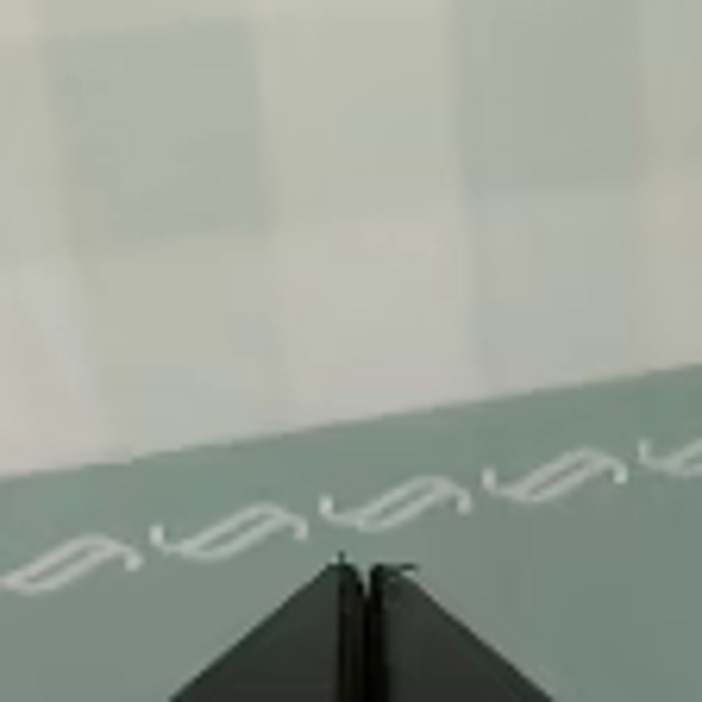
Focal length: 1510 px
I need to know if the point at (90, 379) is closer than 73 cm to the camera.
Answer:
yes
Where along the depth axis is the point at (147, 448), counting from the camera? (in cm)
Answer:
about 30.6 cm
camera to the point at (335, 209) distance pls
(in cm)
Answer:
about 30.6 cm
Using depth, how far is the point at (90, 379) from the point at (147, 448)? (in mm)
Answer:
about 18 mm
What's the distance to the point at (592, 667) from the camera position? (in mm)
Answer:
about 333 mm
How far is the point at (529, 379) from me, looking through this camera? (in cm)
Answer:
about 32.0 cm
